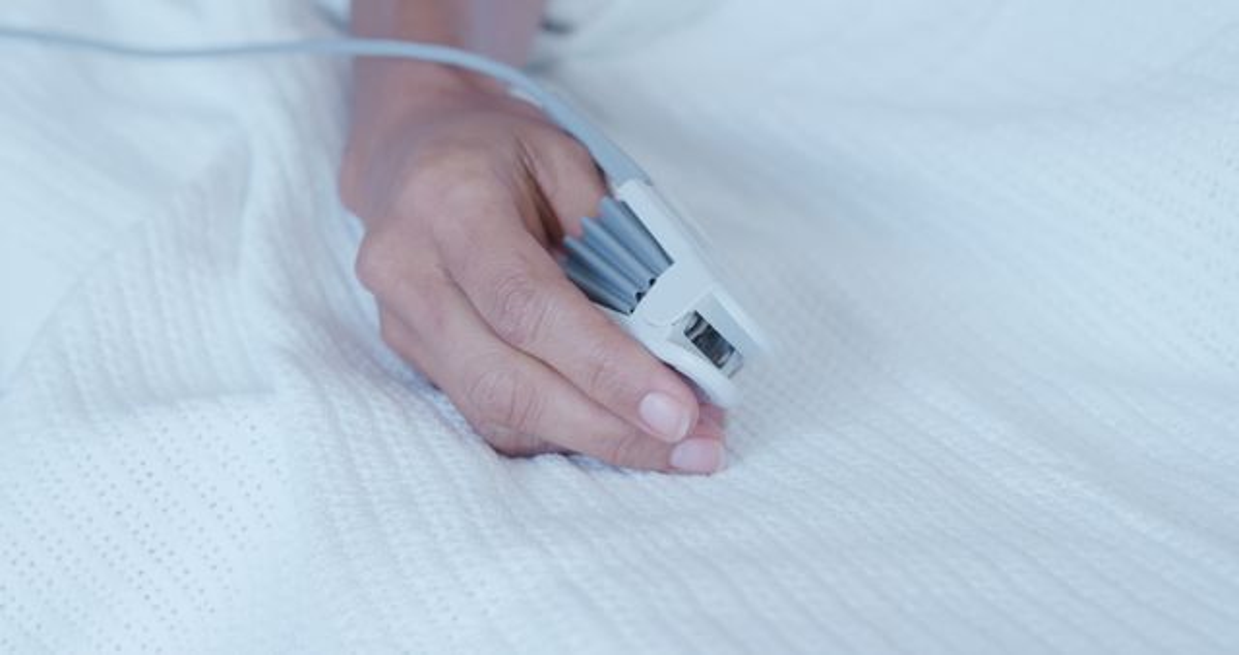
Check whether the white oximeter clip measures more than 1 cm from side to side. yes
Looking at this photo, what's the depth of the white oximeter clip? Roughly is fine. The scene depth at the white oximeter clip is 46 cm.
